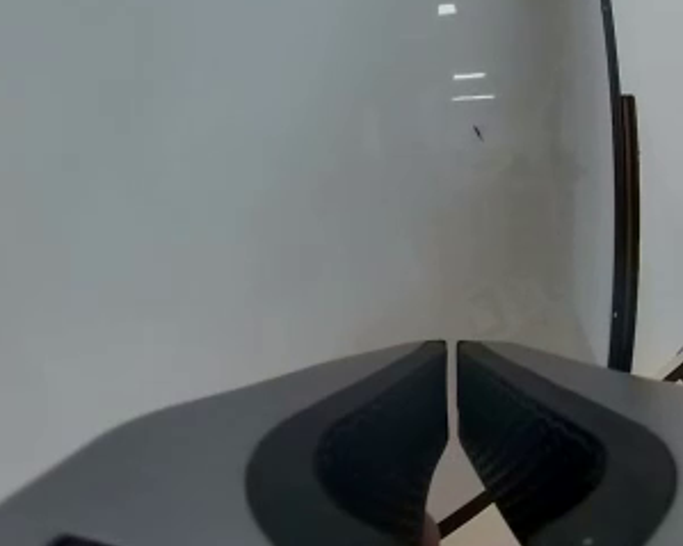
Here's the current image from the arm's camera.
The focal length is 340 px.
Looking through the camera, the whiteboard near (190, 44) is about 11.8 cm away.
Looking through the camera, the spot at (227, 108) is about 13.0 cm away.
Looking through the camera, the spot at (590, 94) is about 21.0 cm away.
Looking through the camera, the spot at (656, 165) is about 40.6 cm away.
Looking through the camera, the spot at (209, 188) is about 13.6 cm away.
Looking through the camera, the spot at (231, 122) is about 13.2 cm away.
